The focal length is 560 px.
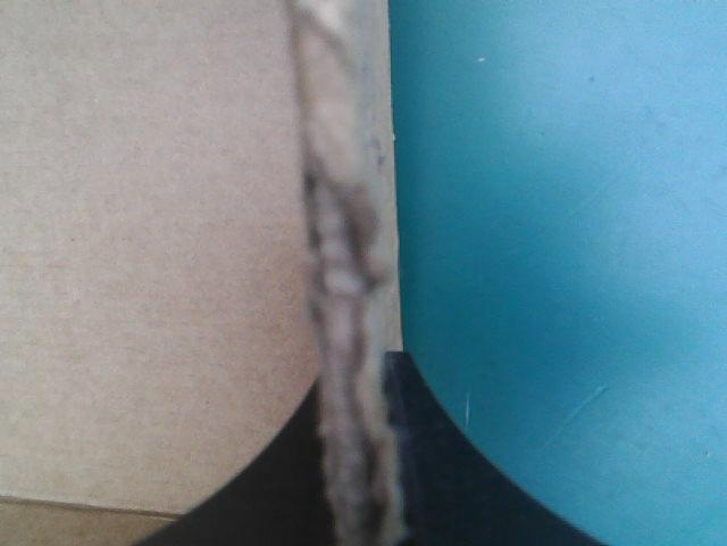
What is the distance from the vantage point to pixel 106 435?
0.572ft

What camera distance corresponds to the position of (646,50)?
0.138m

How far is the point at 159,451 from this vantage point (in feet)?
0.565

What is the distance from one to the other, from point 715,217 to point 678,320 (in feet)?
0.088

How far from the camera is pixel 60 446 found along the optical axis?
0.177 m

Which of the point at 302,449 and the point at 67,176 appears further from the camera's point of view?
the point at 67,176

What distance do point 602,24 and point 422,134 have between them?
0.051 metres

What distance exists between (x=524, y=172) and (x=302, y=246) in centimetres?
6.4

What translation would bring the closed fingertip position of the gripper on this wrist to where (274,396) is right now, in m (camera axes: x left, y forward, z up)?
(0.027, 0.042, -0.012)

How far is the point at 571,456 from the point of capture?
15.6 cm

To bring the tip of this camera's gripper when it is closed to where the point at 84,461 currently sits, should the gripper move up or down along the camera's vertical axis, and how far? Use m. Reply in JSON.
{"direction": "down", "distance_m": 0.035}

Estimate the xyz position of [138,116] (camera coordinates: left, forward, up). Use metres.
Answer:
(0.064, 0.161, 0.037)

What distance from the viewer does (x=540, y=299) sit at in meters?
0.153

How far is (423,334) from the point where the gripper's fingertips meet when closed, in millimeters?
44

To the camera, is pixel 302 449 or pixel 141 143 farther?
pixel 141 143

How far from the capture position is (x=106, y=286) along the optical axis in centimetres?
16.9

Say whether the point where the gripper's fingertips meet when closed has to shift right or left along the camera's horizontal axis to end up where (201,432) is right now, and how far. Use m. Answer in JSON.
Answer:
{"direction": "left", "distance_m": 0.050}

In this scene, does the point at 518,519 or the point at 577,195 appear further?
the point at 577,195

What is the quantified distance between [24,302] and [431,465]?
0.489 feet

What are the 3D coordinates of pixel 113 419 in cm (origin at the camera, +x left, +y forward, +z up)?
(7.6, 17.3, -5.3)

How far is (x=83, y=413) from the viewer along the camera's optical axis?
0.573 ft

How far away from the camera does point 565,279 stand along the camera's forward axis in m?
0.150

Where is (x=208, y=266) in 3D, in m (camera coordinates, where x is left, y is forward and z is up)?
(0.045, 0.163, -0.006)

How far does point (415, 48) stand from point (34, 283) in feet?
0.436
